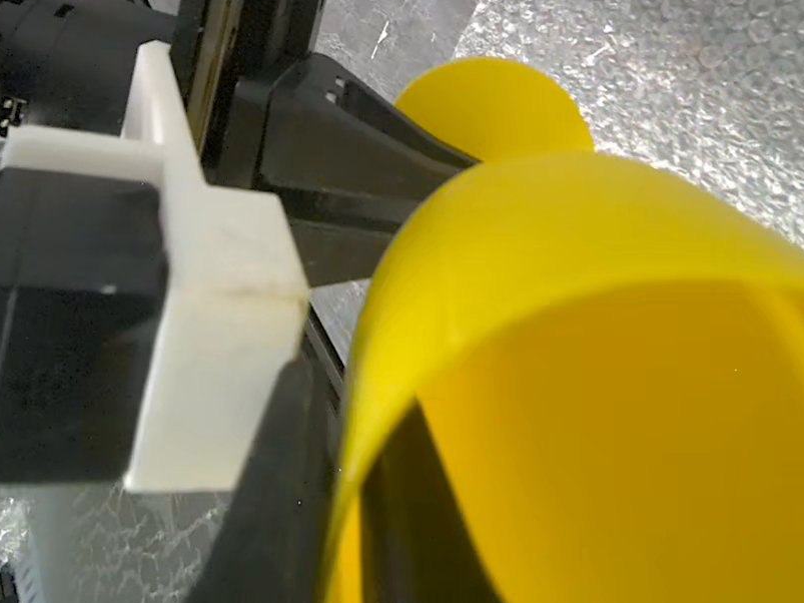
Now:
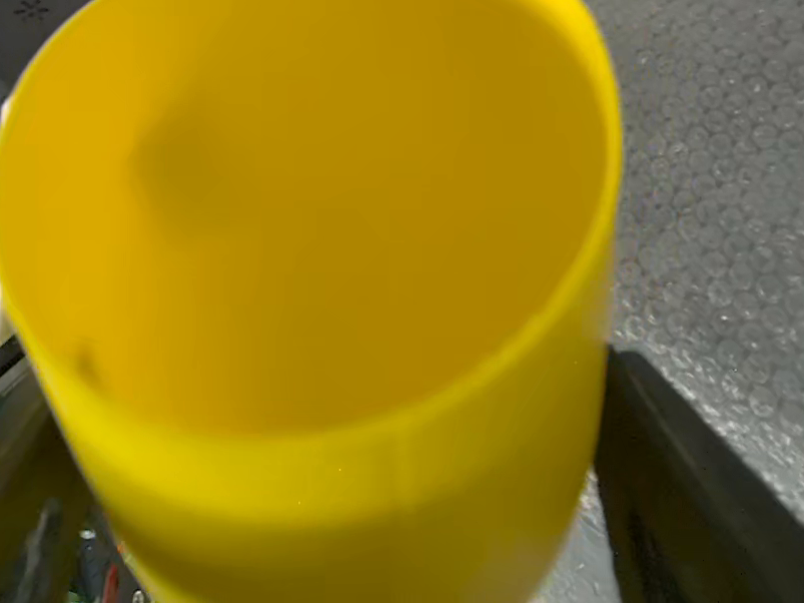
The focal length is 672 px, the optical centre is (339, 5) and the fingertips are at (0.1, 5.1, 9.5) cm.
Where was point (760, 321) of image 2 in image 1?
out of view
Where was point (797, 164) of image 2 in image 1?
out of view
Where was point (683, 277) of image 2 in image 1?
[744, 80]
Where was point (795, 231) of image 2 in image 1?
out of view
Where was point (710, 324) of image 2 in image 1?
[764, 125]
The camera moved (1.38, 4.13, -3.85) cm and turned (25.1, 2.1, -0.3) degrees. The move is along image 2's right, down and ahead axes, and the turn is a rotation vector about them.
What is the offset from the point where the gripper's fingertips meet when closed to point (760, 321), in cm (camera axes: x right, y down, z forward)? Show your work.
Match in image 1: out of view, so can't triangulate
Depth by eye: about 27.0 cm
Right of the camera: about 17.0 cm
Down from the camera: about 11.8 cm
Offset = (right, down, depth) - fingertips = (17.0, 11.8, 27.0) - (0.1, 5.1, 9.5) = (16.9, 6.7, 17.5) cm
Between the fingers? no
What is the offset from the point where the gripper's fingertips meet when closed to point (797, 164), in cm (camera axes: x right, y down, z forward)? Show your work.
Match in image 1: out of view, so can't triangulate
Depth by eye: about 28.3 cm
Right of the camera: about 19.4 cm
Down from the camera: about 6.3 cm
Offset = (right, down, depth) - fingertips = (19.4, 6.3, 28.3) - (0.1, 5.1, 9.5) = (19.3, 1.2, 18.8) cm
Between the fingers? no
